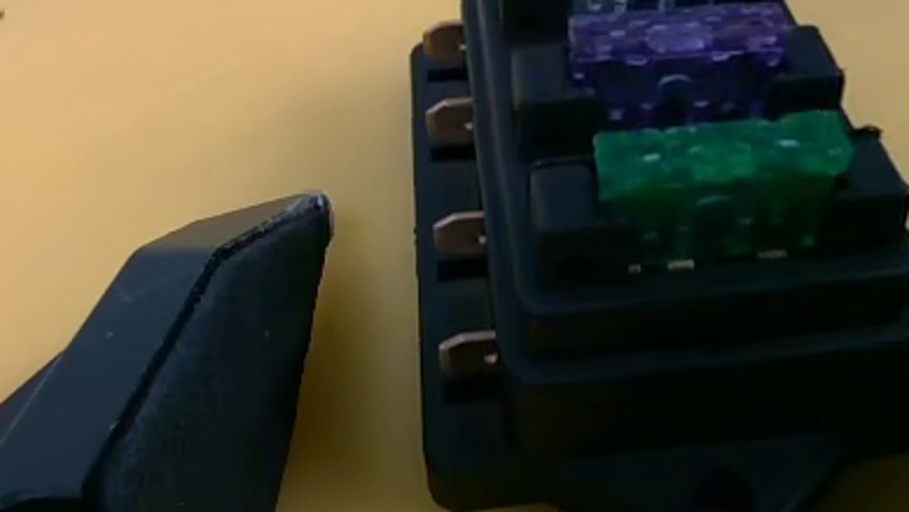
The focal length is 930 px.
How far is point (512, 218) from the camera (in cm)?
8.5
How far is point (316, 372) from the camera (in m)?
0.101
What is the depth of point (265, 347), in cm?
8.5
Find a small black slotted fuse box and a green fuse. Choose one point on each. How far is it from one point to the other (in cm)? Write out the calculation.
Small black slotted fuse box: pixel (676, 312), depth ~ 8.1 cm
Green fuse: pixel (711, 190), depth ~ 7.7 cm
Difference across the image ~ 1.1 cm
Depth difference = 8.1 - 7.7 = 0.4 cm
Distance = sqrt(difference across the image**2 + depth difference**2) = sqrt(1.1**2 + 0.4**2) = 1.2 cm
